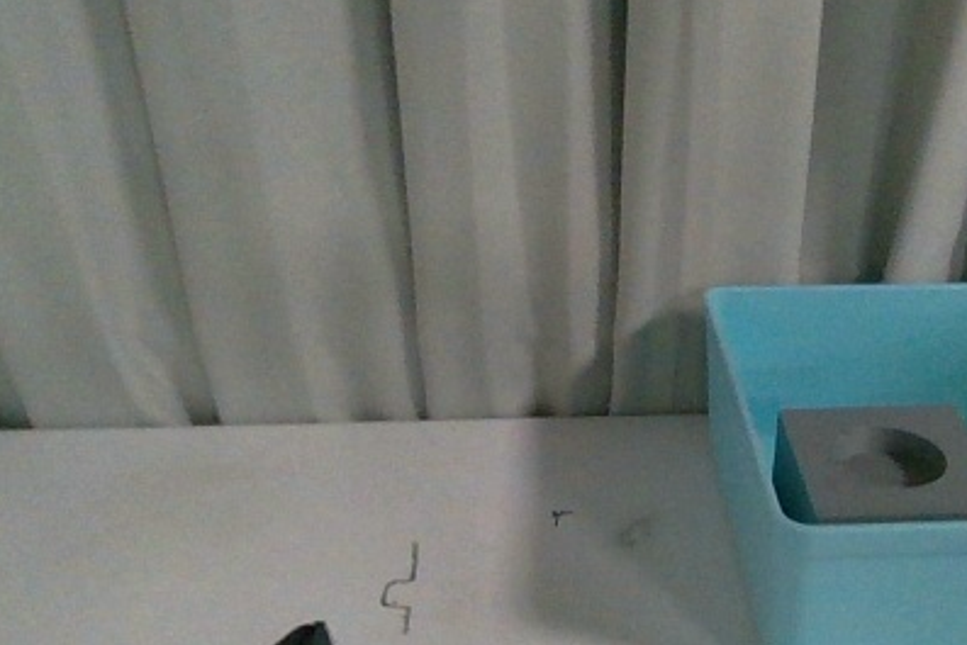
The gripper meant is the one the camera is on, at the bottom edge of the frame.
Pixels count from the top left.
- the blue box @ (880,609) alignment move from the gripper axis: Right: 106 mm, down: 194 mm
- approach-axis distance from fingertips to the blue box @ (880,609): 232 mm
